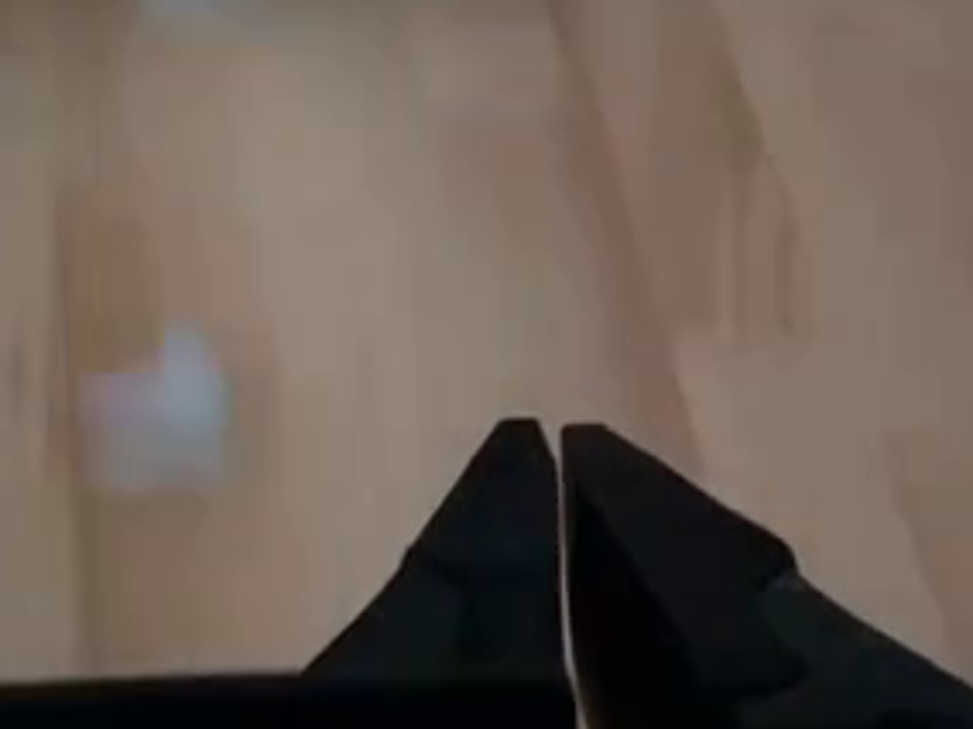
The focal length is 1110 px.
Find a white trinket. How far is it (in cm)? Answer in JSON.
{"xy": [159, 405], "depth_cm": 24.0}
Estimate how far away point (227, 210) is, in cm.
26.6
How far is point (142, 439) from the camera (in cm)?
23.6
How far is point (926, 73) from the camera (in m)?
0.33
